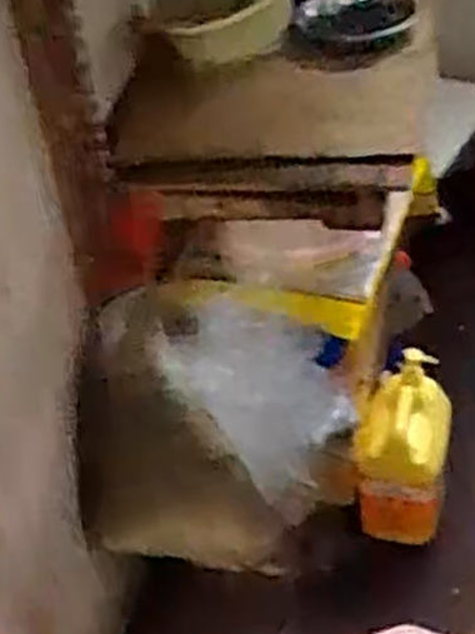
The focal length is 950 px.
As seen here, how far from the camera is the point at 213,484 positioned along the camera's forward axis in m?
1.276

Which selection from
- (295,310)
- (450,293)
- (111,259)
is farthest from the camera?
(450,293)

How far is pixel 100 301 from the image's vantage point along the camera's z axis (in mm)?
1188

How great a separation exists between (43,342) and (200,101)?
1.293ft

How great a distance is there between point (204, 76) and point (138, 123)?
0.122 m

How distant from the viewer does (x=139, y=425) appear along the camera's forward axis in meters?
1.246

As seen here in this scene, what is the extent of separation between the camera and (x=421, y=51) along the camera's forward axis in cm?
133.7

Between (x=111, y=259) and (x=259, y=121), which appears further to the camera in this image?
(x=259, y=121)

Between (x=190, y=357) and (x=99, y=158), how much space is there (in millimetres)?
266

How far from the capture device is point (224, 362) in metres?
1.189

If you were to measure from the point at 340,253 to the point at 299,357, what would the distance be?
8.83 inches

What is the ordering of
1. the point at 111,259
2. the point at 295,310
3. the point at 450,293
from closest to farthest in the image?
the point at 111,259
the point at 295,310
the point at 450,293

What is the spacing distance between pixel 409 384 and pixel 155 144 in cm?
54.4

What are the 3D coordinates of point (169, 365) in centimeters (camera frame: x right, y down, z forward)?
(-8.5, 6.1, 120.5)

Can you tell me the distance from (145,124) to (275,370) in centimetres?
40.0

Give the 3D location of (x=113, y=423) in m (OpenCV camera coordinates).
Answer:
(-0.160, 0.138, 1.250)

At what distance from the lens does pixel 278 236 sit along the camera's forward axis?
1.348m

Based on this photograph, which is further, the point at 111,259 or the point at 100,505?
the point at 100,505

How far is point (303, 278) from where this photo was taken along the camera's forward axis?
1.304m

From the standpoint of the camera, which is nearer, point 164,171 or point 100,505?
point 164,171

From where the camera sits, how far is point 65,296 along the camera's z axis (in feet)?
3.697

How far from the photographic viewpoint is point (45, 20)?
3.396 ft

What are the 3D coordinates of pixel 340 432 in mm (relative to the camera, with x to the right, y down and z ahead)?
(144, 160, 1314)
